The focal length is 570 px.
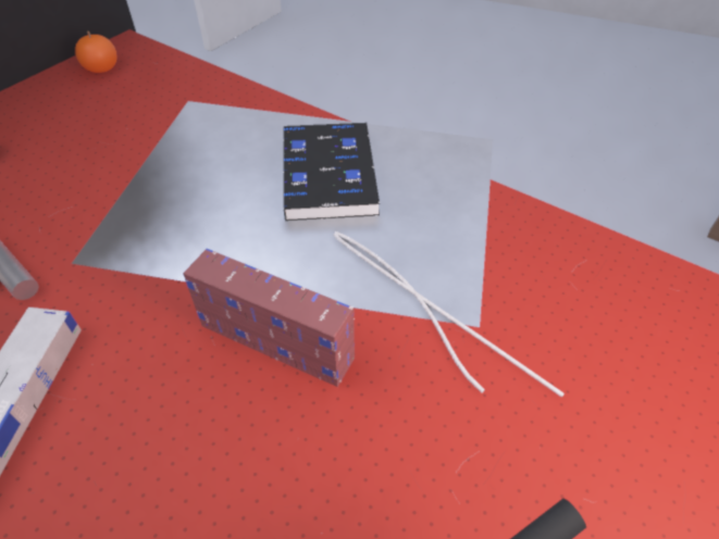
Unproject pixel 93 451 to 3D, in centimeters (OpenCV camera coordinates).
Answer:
(-24.6, 16.8, 53.3)

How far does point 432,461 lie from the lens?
1.717 ft

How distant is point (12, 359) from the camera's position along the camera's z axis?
0.559 m

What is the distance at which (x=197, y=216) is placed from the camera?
0.737m

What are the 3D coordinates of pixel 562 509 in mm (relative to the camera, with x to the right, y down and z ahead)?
(130, 153, 356)

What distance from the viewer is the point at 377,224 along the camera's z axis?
0.728 metres

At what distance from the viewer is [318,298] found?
53.5 cm

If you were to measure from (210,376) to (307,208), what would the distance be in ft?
0.808

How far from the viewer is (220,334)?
0.616m

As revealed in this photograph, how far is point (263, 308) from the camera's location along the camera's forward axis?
53.0 cm

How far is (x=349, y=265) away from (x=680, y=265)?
40.7cm

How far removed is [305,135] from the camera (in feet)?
2.687

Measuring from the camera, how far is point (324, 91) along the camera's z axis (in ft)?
7.229

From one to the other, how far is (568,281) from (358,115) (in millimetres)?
1570

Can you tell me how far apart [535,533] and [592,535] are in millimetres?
170

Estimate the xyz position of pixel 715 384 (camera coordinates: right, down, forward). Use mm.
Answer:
(370, 119, 574)

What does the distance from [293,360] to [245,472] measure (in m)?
0.115
